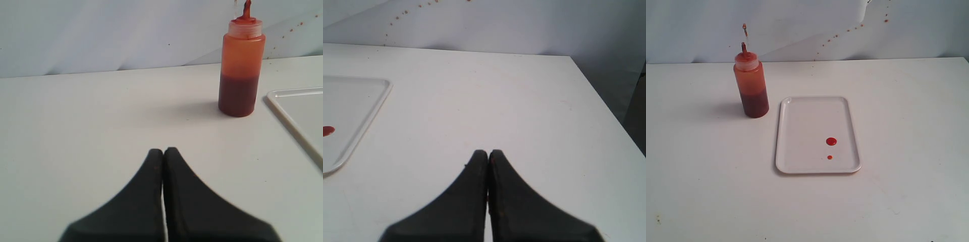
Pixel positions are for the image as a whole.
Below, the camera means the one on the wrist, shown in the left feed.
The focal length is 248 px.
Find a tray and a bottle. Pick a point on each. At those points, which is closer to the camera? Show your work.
Tray: at (297, 108), depth ≈ 47.0 cm
Bottle: at (241, 65), depth ≈ 41.7 cm
Comparison: 41.7 < 47.0
Closer: bottle
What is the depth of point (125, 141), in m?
0.415
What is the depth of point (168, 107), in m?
0.502
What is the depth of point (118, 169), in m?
0.361
